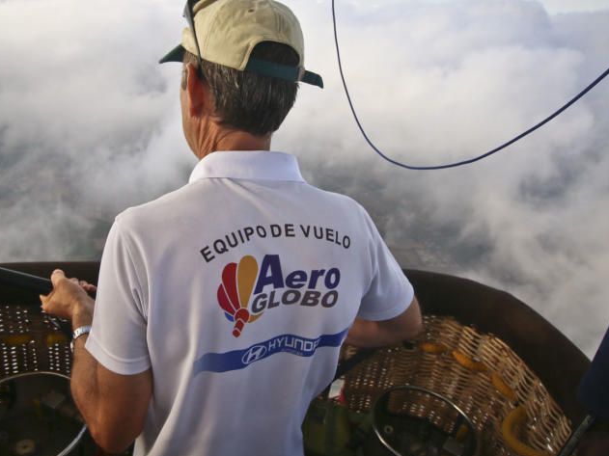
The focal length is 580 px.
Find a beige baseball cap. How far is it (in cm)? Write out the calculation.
Location: (243, 33)
Opposite edges: (183, 29), (320, 77)
Span in pixels = sqrt((320 - 183)**2 + (77 - 29)**2) = 145 px
True span ~ 21.4 cm
Distance = focal length * true span / span in pixels = 580 * 21.4 / 145 = 85.6 cm
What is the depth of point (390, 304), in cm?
101.9
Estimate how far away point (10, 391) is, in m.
1.257
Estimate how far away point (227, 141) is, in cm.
86.9
